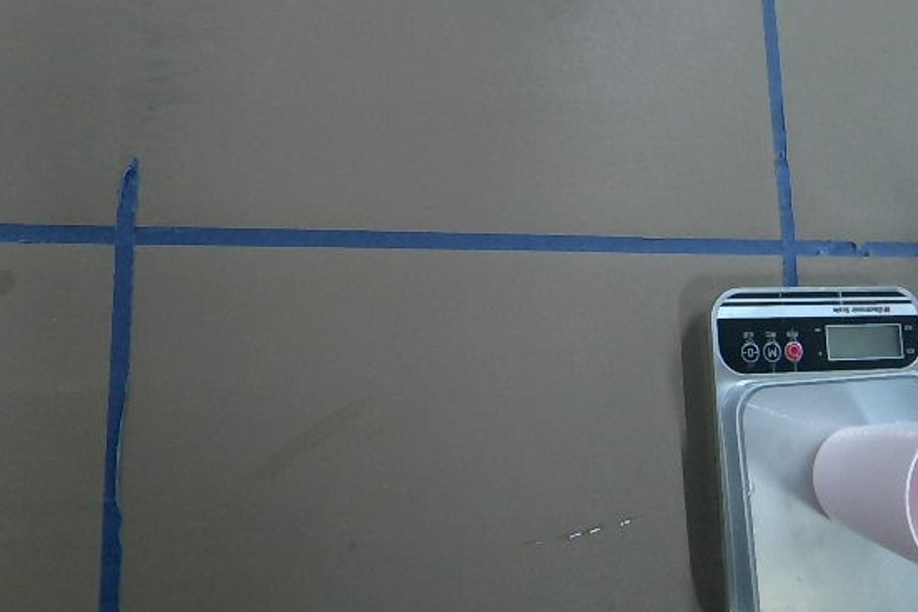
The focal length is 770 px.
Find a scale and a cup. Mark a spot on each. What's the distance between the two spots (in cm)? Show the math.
Scale: pixel (810, 361), depth ≈ 47.0 cm
Cup: pixel (898, 509), depth ≈ 36.6 cm
Offset in the image plane ≈ 5.6 cm
Depth offset = 47.0 - 36.6 = 10.4 cm
Distance = √(offset in the image plane² + depth offset²) = √(5.6² + 10.4²) = 11.8 cm
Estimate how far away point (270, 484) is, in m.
0.415
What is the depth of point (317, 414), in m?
0.424
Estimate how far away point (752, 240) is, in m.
0.494
